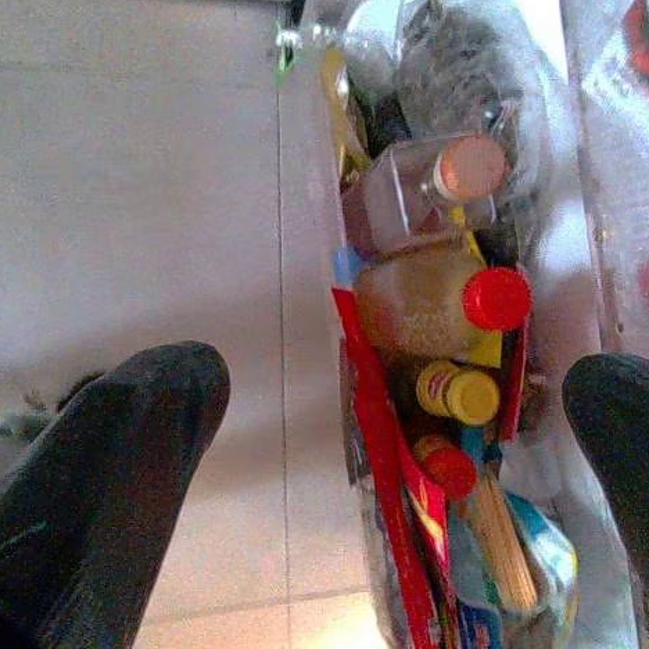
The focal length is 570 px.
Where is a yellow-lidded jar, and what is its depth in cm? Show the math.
Position in the image: (451, 391)
Edge pixels: (450, 417), (465, 369)
Apparent span = √((465 − 450)² + (417 − 369)²) = 50 px
True span ≈ 2.6 cm
Depth = focal length × true span / apparent span = 570 × 2.6 / 50 = 29.6 cm
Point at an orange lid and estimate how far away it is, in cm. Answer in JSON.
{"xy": [497, 298], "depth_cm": 29.0}
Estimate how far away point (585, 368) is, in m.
0.098
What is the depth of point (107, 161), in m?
0.605
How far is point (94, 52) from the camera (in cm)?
60.1
